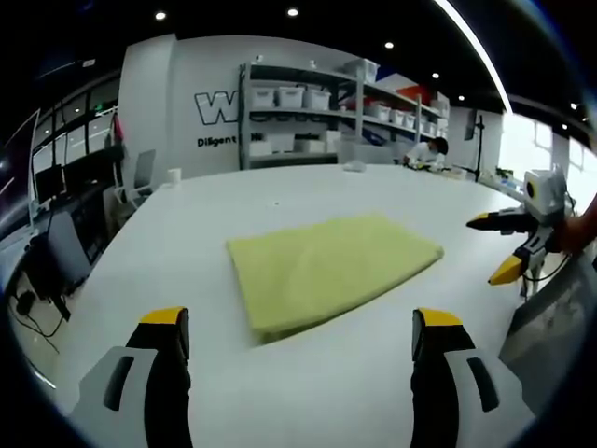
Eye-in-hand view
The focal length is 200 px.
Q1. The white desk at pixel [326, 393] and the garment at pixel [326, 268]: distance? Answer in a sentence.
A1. The actual distance between the white desk at pixel [326, 393] and the garment at pixel [326, 268] is close to 181 millimeters.

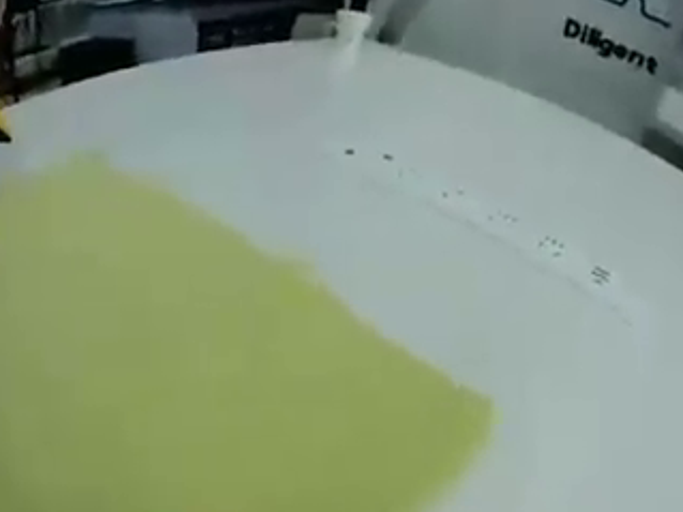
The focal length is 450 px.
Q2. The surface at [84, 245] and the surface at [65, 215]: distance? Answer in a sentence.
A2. The actual distance between the surface at [84, 245] and the surface at [65, 215] is close to 45 millimeters.

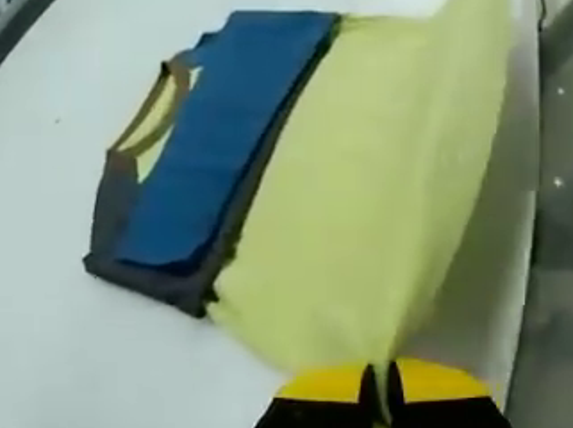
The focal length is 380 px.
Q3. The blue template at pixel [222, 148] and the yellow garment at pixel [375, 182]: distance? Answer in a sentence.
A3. The actual distance between the blue template at pixel [222, 148] and the yellow garment at pixel [375, 182] is close to 140 millimeters.

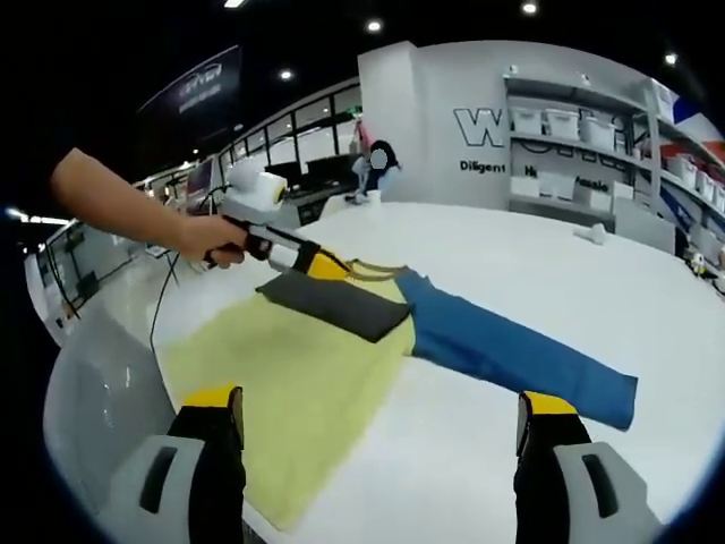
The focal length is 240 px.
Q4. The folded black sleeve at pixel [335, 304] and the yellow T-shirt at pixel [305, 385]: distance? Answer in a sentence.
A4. The actual distance between the folded black sleeve at pixel [335, 304] and the yellow T-shirt at pixel [305, 385] is close to 164 millimeters.

